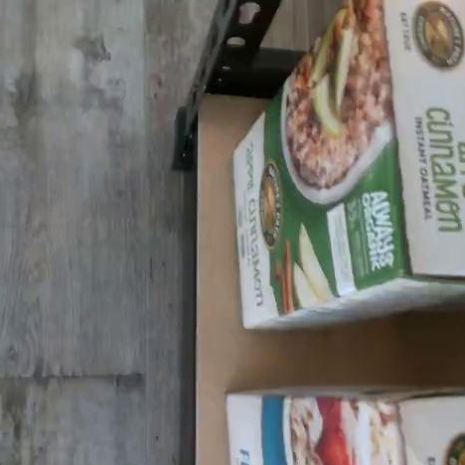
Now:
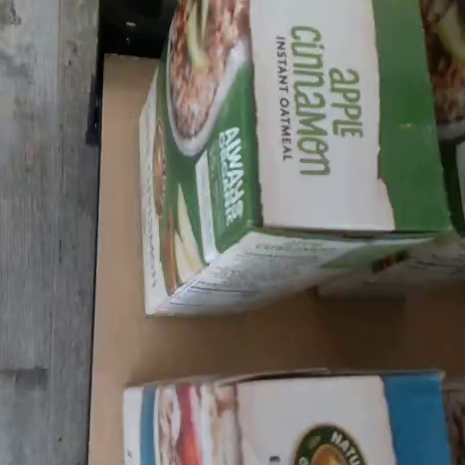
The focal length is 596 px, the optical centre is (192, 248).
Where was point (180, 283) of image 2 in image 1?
[299, 307]
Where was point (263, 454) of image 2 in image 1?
[422, 456]
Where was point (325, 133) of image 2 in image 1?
[457, 196]
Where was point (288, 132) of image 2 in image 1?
[428, 196]
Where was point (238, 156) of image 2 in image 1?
[387, 216]
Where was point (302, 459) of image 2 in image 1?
[452, 459]
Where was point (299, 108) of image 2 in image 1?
[435, 176]
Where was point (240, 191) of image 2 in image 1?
[390, 245]
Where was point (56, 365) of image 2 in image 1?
[151, 370]
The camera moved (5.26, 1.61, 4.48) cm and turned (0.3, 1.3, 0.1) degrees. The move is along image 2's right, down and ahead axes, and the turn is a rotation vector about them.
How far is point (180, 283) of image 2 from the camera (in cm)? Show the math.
In image 1: (299, 307)
Lens distortion: small
With the camera's turn undone = (299, 307) rotated by (-0.3, -1.3, -0.1) degrees = (285, 310)
Disparity in x = 285 − 180 = 105 px
Pixels from centre = 285 − 192 = 93 px
Depth = (focal length × move right − pixels from centre × move ahead) ÷ disparity = (596 × 5.26 − 93 × 4.48) ÷ 105 = (3134.96 − 416.64) ÷ 105 = 2718.32 ÷ 105 = 25.9 cm
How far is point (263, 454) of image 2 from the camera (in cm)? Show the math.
In image 1: (422, 456)
Lens distortion: small
With the camera's turn undone = (422, 456) rotated by (-0.3, -1.3, -0.1) degrees = (407, 457)
Disparity in x = 407 − 263 = 144 px
Pixels from centre = 407 − 192 = 215 px
Depth = (focal length × move right − pixels from centre × move ahead) ÷ disparity = (596 × 5.26 − 215 × 4.48) ÷ 144 = (3134.96 − 963.2) ÷ 144 = 2171.76 ÷ 144 = 15.1 cm
